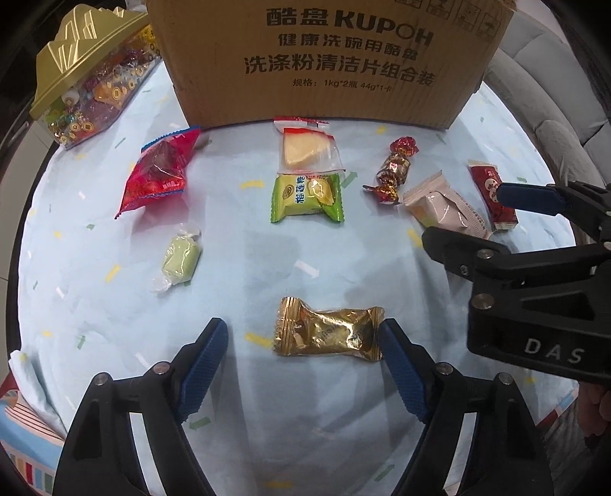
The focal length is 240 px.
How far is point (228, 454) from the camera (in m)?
0.10
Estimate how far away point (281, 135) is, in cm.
15.8
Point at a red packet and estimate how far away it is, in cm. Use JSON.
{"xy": [487, 178], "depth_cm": 14.2}
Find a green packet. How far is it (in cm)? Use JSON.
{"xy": [298, 195], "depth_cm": 12.9}
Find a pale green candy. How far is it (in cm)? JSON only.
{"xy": [183, 252], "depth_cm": 12.2}
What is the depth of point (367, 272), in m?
0.13
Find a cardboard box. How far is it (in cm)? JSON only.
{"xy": [243, 61], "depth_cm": 10.3}
